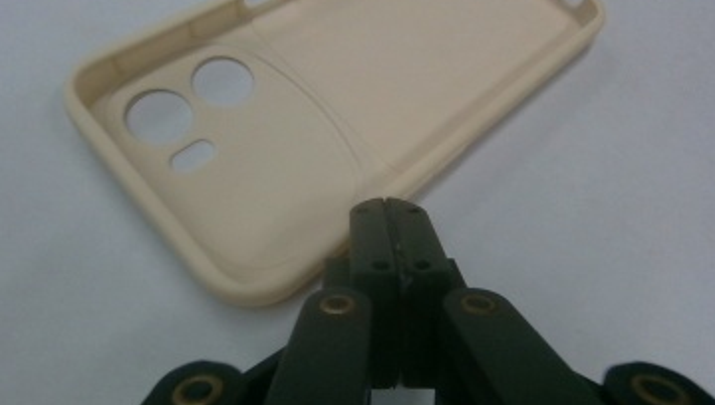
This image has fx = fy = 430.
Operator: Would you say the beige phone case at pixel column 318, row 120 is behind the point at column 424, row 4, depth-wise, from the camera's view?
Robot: no
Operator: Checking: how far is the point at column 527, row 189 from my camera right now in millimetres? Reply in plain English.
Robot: Approximately 131 millimeters.
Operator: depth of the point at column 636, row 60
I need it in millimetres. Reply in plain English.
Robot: Roughly 168 millimeters.
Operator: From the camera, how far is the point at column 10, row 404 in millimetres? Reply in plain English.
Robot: Approximately 83 millimeters.
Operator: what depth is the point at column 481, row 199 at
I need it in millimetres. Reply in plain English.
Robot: Depth: 126 millimeters.
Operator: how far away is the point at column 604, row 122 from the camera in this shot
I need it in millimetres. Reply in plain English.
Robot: It's about 150 millimeters away.
